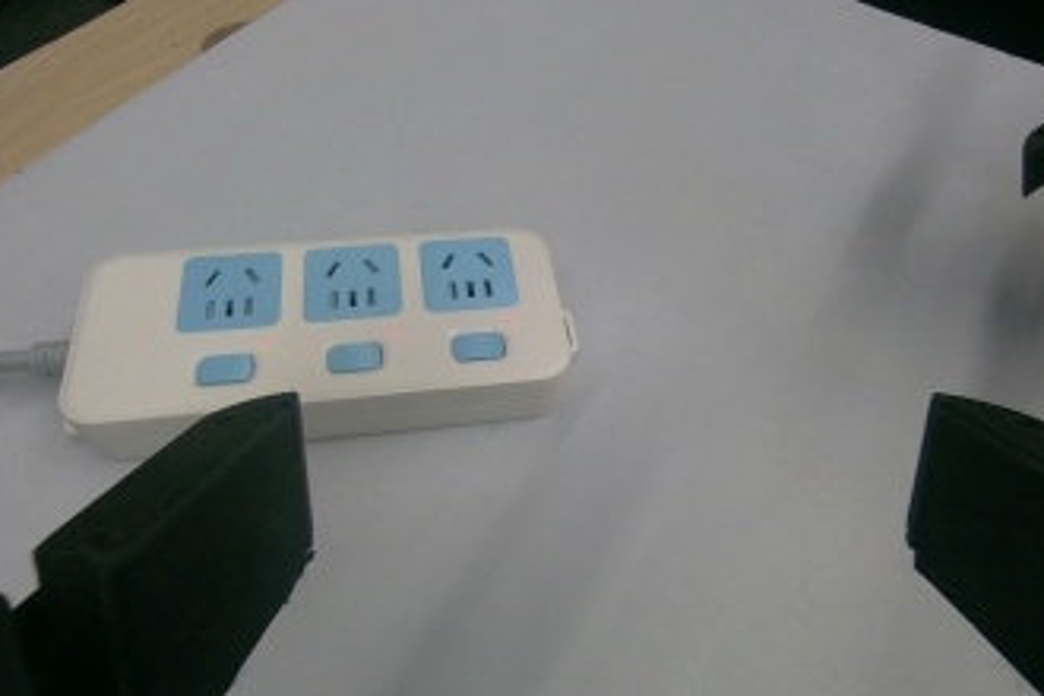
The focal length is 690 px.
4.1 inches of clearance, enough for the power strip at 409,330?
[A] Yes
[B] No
[A] Yes
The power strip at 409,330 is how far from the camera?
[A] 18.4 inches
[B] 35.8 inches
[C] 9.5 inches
[C] 9.5 inches
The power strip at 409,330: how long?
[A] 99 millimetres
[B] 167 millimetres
[B] 167 millimetres
